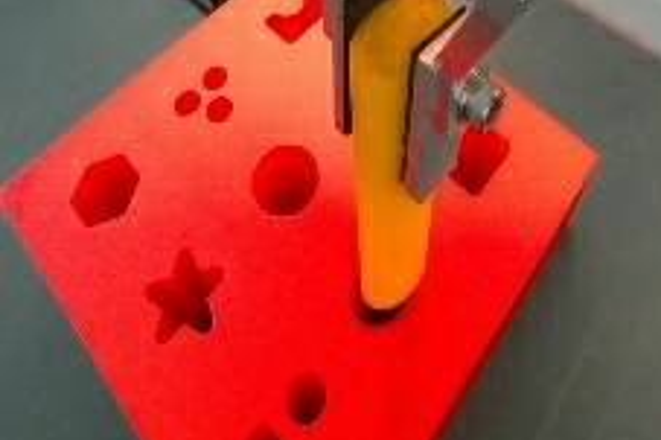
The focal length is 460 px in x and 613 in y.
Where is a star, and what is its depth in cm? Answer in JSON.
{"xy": [181, 298], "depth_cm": 22.7}
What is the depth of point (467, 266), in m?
0.216
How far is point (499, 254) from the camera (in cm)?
21.8
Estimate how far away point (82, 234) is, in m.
0.226
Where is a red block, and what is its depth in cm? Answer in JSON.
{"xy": [211, 269], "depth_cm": 21.9}
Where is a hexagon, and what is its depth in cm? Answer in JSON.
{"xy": [106, 190], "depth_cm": 25.4}
